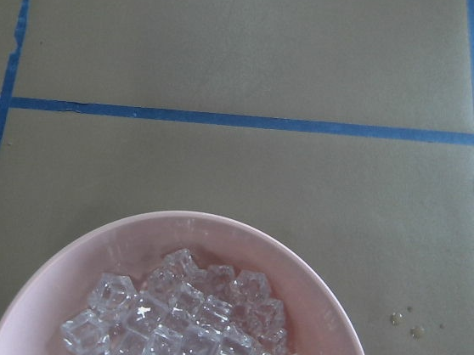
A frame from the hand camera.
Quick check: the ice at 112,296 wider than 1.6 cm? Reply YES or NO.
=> YES
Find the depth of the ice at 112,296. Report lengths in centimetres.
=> About 27.0 cm
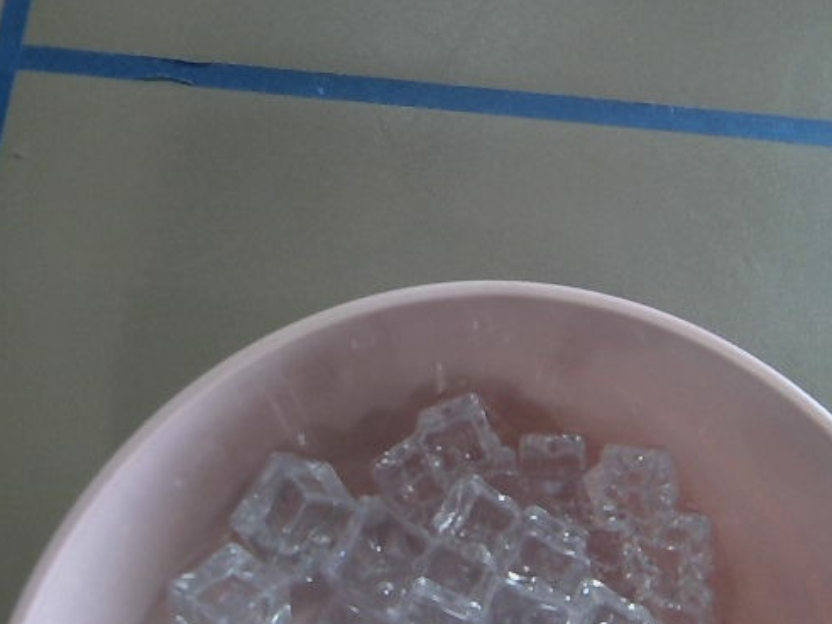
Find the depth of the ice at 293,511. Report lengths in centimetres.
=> About 21.8 cm
